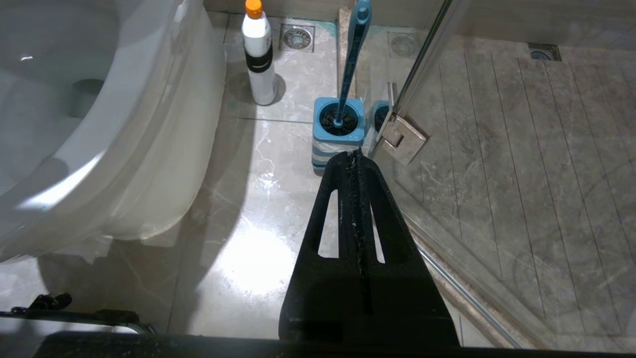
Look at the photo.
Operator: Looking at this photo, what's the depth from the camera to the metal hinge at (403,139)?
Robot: 48.7 cm
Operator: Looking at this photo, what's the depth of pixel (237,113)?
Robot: 81.4 cm
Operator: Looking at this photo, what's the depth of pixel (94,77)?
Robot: 57.5 cm
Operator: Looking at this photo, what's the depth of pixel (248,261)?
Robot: 68.7 cm
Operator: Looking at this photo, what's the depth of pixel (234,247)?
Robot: 69.6 cm
